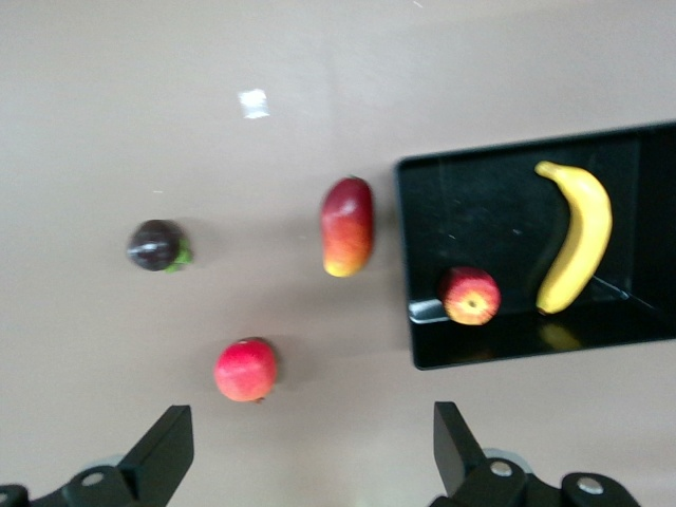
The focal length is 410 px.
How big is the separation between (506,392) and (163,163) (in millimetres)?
561

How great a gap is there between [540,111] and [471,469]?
1.587ft

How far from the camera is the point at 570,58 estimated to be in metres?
0.467

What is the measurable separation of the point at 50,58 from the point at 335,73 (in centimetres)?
33.2

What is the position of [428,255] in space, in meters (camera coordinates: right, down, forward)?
(0.113, -0.004, 0.533)

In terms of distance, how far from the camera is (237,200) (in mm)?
514

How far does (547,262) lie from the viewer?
53.7 centimetres

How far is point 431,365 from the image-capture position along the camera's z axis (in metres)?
0.469

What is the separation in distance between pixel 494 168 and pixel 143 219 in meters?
0.448

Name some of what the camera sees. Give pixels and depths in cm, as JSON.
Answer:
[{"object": "dark purple fruit", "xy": [156, 245], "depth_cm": 48.2}, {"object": "red-and-yellow mango-like fruit", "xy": [348, 226], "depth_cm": 46.2}, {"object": "evenly red round fruit", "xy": [244, 370], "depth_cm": 51.3}, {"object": "banana", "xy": [577, 236], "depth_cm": 50.1}, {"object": "apple", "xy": [470, 296], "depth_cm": 48.7}, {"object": "box", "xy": [475, 211], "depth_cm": 51.8}]

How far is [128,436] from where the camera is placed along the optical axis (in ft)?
2.017

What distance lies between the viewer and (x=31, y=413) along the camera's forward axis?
1.984ft

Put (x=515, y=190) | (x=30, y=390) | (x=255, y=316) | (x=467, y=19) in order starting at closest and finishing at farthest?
(x=467, y=19)
(x=515, y=190)
(x=255, y=316)
(x=30, y=390)

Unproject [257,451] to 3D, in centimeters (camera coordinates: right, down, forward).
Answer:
(-12.8, 29.5, 62.0)

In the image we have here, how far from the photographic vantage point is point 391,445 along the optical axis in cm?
61.4

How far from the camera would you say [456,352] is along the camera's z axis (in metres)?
0.487

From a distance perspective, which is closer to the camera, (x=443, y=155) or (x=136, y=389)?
(x=443, y=155)

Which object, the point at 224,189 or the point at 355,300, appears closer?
the point at 224,189
